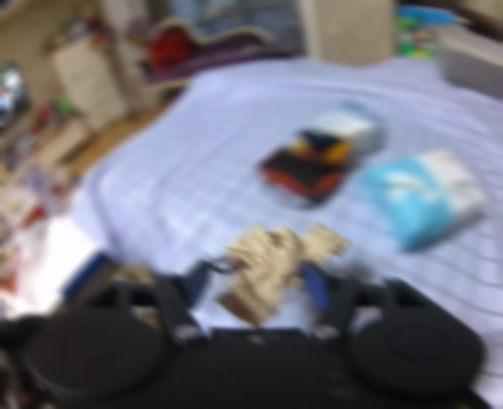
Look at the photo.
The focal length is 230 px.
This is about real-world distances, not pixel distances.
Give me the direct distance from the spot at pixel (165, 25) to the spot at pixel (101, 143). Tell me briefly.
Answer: I get 1.457 meters.
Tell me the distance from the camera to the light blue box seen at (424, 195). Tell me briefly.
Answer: Looks like 0.203 meters.
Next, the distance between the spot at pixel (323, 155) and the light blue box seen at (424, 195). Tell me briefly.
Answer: Best guess: 0.151 meters.
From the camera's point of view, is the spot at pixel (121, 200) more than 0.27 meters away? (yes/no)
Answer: Yes.
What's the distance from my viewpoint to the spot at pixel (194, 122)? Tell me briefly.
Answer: About 0.709 meters.
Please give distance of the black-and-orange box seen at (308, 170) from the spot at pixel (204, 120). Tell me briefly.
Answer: About 0.509 meters, straight-line.
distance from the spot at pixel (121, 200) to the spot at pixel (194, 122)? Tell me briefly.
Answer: I'd say 0.377 meters.
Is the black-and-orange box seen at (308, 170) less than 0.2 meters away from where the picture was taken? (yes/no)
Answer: No.
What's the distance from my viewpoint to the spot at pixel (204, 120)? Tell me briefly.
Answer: Roughly 0.703 meters from the viewpoint.
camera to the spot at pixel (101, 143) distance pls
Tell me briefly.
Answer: Maybe 2.065 meters.
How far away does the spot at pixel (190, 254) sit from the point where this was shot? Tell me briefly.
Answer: The spot at pixel (190, 254) sits about 0.312 meters away.
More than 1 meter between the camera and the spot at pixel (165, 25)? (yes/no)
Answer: Yes.
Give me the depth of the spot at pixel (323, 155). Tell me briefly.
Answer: Its depth is about 0.314 meters.
